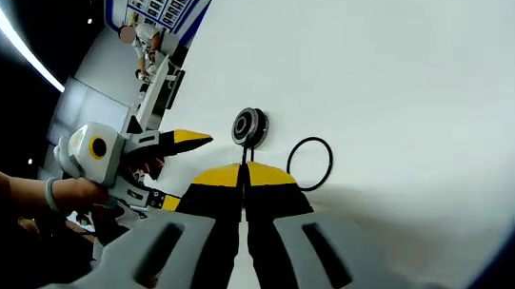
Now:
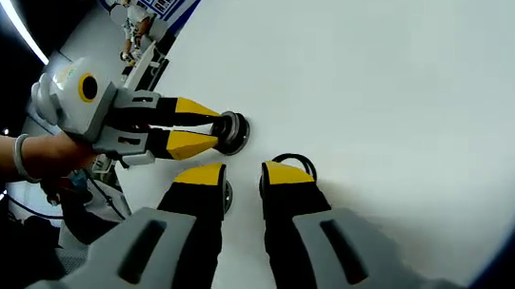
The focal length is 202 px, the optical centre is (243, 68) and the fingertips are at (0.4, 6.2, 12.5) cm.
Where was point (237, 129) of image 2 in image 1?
[257, 123]
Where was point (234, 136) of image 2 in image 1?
[254, 130]
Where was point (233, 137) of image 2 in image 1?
[254, 131]
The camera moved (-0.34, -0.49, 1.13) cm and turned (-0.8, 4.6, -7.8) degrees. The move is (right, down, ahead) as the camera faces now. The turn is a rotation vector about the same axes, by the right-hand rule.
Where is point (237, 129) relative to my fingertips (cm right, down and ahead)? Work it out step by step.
Match in image 1: (257, 123)
Lens distortion: small
Corrected for the turn = (257, 123) rotated by (0.8, -4.6, 7.8) degrees = (233, 120)
Disparity in y = 120 - 129 = -9 px, too small to triangulate
Estimated depth: about 17.8 cm
Right of the camera: about -0.5 cm
Down from the camera: about 5.6 cm
From the fingertips = (right, down, depth) - fingertips = (-0.5, 5.6, 17.8) - (0.4, 6.2, 12.5) = (-0.9, -0.6, 5.3) cm
Between the fingers? no
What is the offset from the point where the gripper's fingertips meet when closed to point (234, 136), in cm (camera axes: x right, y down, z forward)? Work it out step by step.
Match in image 1: (254, 130)
Lens distortion: small
Corrected for the turn = (254, 130) rotated by (0.8, -4.6, 7.8) degrees = (230, 127)
Disparity in y = 127 - 136 = -9 px, too small to triangulate
Estimated depth: about 17.6 cm
Right of the camera: about -0.8 cm
Down from the camera: about 6.2 cm
From the fingertips = (right, down, depth) - fingertips = (-0.8, 6.2, 17.6) - (0.4, 6.2, 12.5) = (-1.2, 0.0, 5.1) cm
Between the fingers? no
